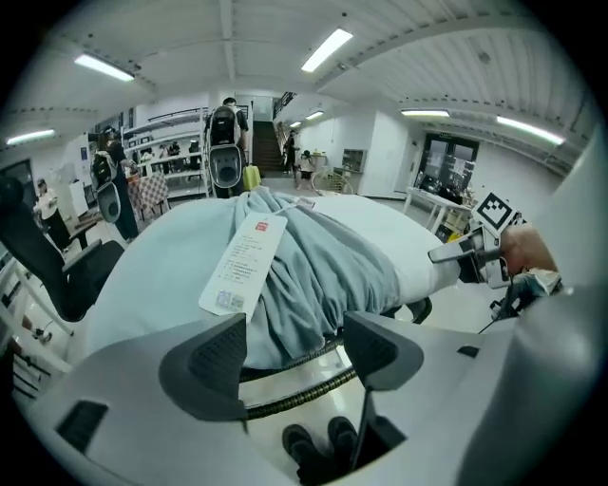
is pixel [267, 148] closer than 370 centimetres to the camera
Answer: no
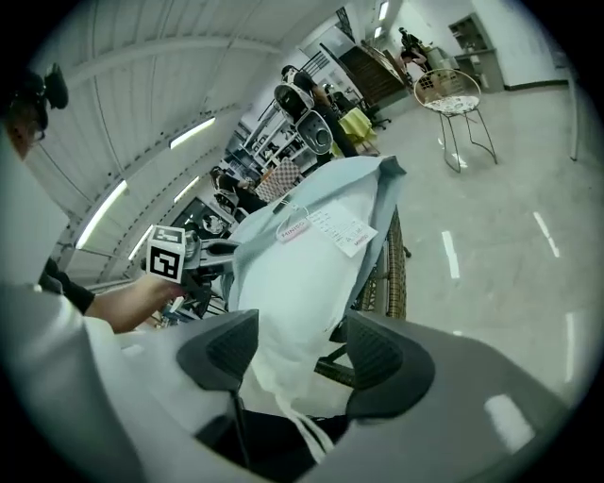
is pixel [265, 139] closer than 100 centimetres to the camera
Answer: no
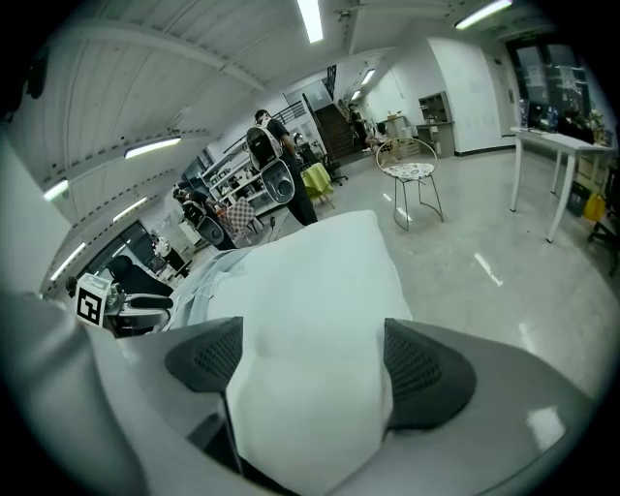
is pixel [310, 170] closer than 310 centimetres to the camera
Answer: yes
